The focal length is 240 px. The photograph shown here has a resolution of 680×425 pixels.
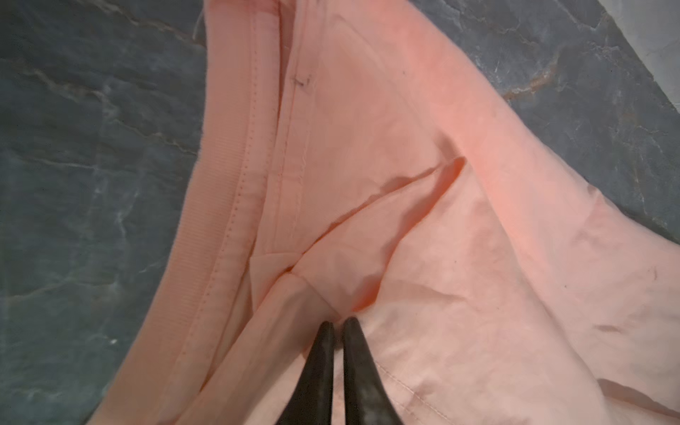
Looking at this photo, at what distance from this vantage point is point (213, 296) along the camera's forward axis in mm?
84

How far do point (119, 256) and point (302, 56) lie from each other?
9.0cm

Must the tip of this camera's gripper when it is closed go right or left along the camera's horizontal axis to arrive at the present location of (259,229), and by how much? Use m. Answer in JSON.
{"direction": "left", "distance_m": 0.028}

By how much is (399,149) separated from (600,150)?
174mm

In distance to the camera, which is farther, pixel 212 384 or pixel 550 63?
pixel 550 63

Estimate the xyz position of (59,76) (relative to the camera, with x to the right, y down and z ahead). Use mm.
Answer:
(-86, -36, 72)

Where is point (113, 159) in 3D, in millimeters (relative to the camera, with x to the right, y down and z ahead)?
(-74, -13, 77)

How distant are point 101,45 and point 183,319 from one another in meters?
0.09

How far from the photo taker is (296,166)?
91 mm

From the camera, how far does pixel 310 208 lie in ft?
0.30

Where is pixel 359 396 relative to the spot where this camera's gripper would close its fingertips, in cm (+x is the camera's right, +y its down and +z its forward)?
(0.6, -0.4, -3.3)

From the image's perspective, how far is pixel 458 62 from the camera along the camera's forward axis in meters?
0.11

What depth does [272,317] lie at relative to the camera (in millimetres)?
82

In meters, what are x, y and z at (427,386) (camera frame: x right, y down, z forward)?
(0.038, 0.075, 0.104)

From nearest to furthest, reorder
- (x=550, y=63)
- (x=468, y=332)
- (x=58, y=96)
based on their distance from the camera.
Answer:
(x=58, y=96)
(x=468, y=332)
(x=550, y=63)

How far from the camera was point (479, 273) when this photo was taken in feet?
0.35

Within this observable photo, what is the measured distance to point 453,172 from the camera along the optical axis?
0.10m

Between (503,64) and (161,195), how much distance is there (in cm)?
17.6

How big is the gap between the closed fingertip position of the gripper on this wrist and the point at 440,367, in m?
0.05

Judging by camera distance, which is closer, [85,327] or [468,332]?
[85,327]

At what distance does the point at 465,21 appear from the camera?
0.405 feet

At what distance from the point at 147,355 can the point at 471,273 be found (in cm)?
12.8

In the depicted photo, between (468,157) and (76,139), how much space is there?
5.82 inches

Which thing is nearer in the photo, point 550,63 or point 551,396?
point 551,396

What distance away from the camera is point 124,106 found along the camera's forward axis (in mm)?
78

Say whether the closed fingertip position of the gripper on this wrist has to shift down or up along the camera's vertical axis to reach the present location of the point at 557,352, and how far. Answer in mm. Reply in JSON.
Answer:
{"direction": "down", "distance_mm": 18}

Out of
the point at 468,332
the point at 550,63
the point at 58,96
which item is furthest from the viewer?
the point at 550,63
